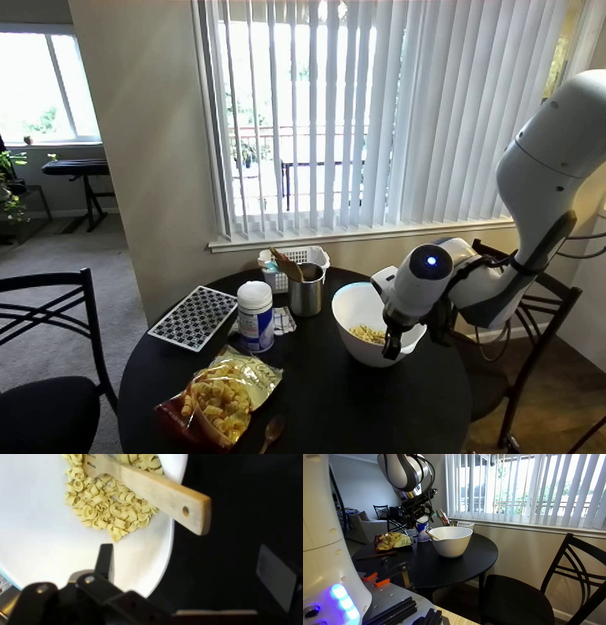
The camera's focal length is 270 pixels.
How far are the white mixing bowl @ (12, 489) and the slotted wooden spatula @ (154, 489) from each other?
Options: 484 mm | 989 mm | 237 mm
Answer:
237 mm
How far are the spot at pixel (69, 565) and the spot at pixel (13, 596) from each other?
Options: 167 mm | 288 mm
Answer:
167 mm
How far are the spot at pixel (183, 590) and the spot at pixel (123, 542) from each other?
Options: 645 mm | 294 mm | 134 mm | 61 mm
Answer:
134 mm
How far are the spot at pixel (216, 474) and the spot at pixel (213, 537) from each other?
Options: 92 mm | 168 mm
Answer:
92 mm
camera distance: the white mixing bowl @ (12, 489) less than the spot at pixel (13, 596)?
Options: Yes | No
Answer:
Yes
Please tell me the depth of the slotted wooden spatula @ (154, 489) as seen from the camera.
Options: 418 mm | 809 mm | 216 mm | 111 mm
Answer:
216 mm
